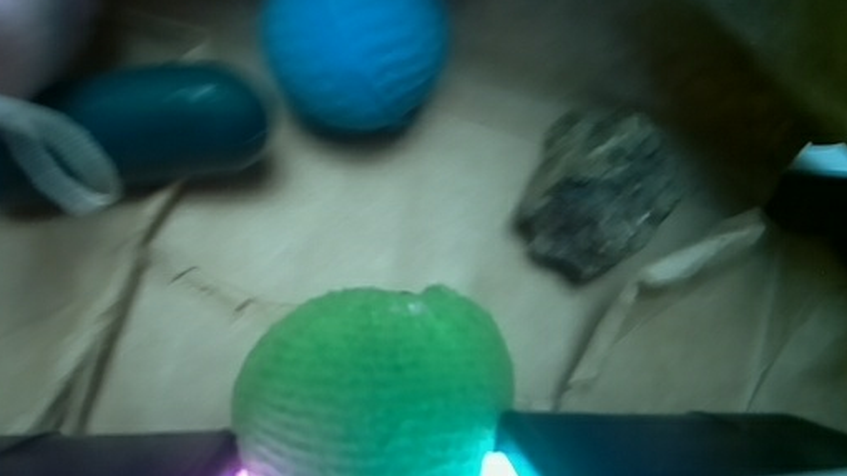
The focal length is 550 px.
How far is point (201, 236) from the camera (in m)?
0.134
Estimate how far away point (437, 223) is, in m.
0.138
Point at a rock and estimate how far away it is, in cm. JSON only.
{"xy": [605, 186], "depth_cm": 11.6}
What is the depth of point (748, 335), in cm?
13.3
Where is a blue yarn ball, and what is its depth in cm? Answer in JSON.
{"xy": [354, 25], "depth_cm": 10.9}
